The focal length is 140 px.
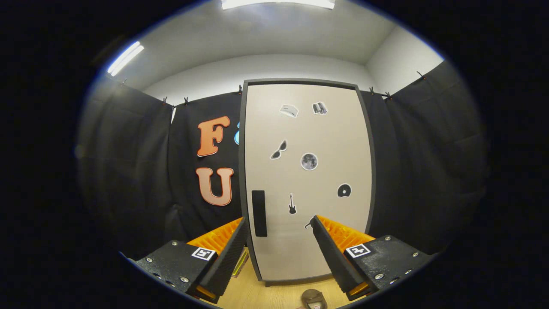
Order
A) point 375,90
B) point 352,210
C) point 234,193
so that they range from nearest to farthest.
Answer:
point 352,210, point 234,193, point 375,90

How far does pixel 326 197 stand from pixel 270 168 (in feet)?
0.575

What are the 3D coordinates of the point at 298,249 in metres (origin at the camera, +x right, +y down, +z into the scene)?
(0.060, 0.307, 0.340)

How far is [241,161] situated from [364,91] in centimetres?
141.9

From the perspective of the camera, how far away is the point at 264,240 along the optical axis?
34.3 cm

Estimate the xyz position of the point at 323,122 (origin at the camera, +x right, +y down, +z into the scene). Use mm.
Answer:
(128, -123, 369)

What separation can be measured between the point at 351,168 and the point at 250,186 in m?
0.283

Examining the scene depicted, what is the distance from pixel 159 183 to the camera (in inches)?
32.40

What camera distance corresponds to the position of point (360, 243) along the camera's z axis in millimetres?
74

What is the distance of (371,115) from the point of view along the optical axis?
1024 millimetres

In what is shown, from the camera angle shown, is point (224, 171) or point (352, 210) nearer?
point (352, 210)

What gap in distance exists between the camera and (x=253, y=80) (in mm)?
381

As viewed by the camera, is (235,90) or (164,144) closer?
(164,144)

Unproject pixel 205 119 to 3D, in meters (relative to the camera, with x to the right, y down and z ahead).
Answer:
(-0.598, -0.382, 0.998)

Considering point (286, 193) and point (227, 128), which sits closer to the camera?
point (286, 193)

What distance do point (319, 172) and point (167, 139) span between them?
4.229ft

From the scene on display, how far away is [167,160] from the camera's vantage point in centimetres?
93.5

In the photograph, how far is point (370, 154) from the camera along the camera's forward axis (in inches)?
14.17

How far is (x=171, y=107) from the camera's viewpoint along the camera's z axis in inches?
39.98

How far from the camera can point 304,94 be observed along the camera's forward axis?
1.234 ft

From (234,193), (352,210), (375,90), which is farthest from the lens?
(375,90)

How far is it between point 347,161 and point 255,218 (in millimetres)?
304

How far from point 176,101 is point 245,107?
1.505 m
